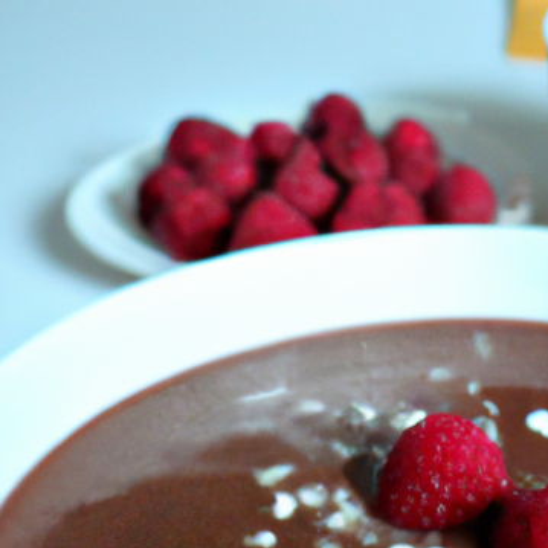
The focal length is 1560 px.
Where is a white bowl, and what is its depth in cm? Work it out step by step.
Position in the image: (128, 168)
Edges: (64, 214), (513, 150)
Span in pixels = √((513 − 64)² + (214 − 150)²) = 454 px
Real span ≈ 10.9 cm
Depth = focal length × real span ÷ span in pixels = 1560 × 10.9 ÷ 454 = 37.5 cm
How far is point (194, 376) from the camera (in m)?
0.309
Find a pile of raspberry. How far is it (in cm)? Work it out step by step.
Position in the image: (301, 182)
Edges: (139, 191), (481, 173)
Span in pixels = √((481 − 139)² + (191 − 173)²) = 342 px
Real span ≈ 8.0 cm
Depth = focal length × real span ÷ span in pixels = 1560 × 8.0 ÷ 342 = 36.5 cm
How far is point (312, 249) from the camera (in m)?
0.315
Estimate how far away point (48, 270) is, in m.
0.358
